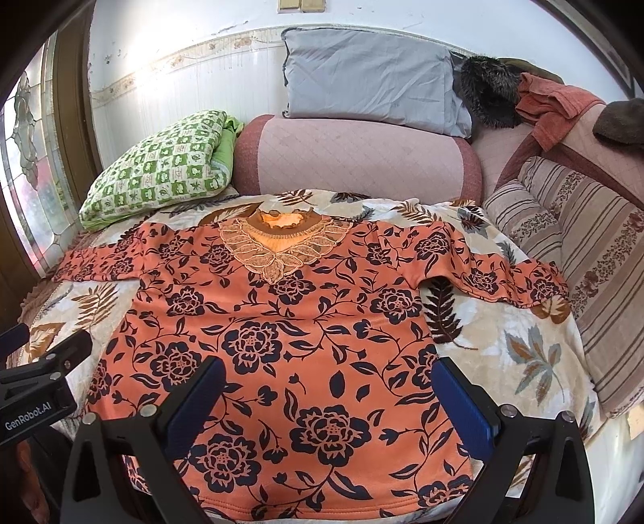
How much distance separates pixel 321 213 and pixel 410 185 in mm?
309

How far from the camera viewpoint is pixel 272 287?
0.390m

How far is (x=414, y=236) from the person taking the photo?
479 mm

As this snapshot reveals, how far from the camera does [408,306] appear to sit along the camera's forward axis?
35.0 cm

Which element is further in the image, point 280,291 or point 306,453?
point 280,291

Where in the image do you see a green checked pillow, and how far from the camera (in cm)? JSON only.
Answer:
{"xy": [161, 169], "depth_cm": 51.3}

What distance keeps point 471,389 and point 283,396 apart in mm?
221

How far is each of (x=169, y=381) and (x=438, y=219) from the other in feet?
2.199

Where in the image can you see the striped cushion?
(584, 250)

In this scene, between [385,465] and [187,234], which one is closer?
[385,465]

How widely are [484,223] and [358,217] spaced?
14.27 inches

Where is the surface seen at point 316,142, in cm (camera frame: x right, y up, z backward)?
(-2.6, 41.1, -64.2)

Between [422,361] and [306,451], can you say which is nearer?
[306,451]

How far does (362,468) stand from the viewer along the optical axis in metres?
0.192

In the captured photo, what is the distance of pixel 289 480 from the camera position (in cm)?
17.9

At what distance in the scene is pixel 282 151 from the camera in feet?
2.117

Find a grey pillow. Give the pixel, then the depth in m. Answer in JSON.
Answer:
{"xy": [370, 85], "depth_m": 0.605}

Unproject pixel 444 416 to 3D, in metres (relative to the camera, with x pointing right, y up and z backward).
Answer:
(0.136, -0.153, -0.230)

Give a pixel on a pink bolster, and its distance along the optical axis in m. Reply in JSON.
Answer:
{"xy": [362, 157], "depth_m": 0.649}

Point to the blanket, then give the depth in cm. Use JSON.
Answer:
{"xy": [523, 355], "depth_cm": 28.9}

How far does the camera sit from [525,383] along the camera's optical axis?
0.252 meters

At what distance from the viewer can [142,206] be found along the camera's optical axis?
53.3 centimetres
